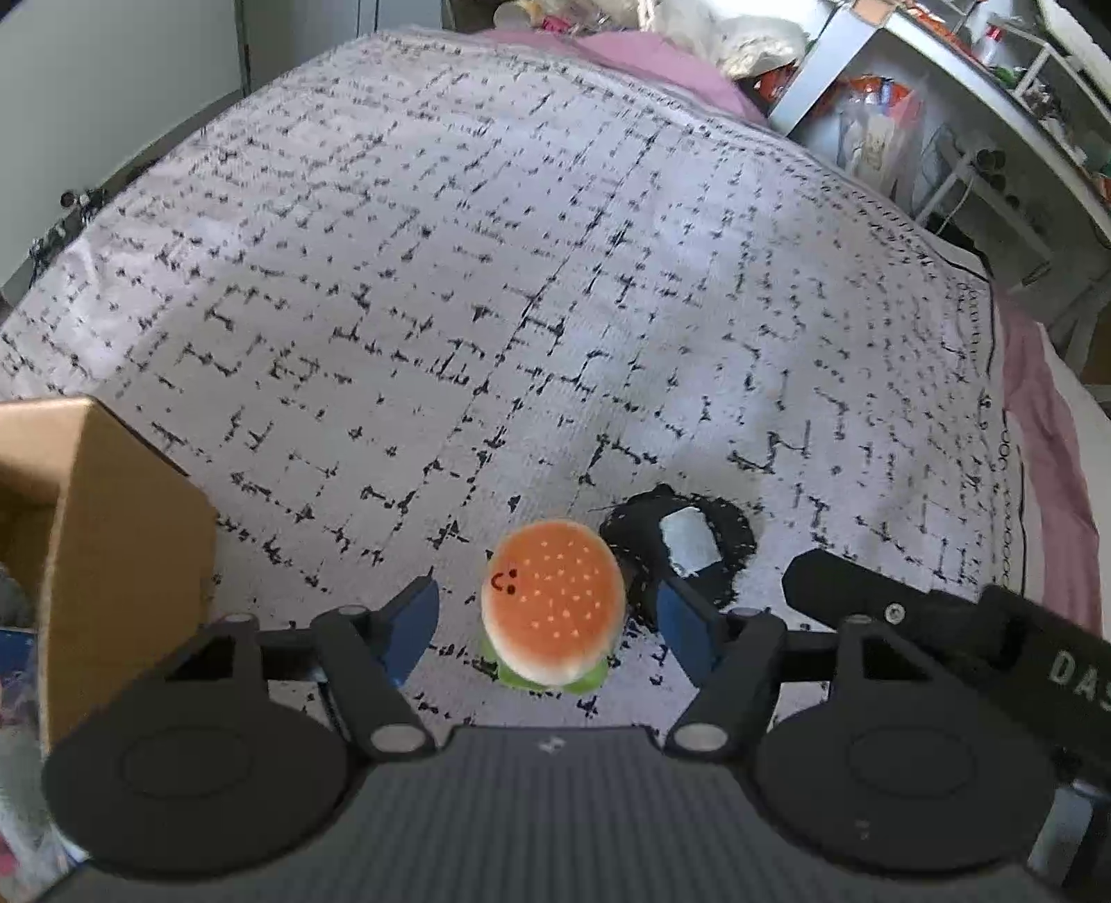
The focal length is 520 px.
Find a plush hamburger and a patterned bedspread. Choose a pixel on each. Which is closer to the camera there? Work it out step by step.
Plush hamburger: at (553, 603), depth ~ 16.1 cm
Patterned bedspread: at (485, 292), depth ~ 26.1 cm
Depths: 16.1 < 26.1
Closer to the camera: plush hamburger
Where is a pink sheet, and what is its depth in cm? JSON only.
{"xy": [660, 62], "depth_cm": 48.3}
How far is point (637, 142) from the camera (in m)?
0.37
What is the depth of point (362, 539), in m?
0.20
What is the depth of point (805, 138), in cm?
74.9
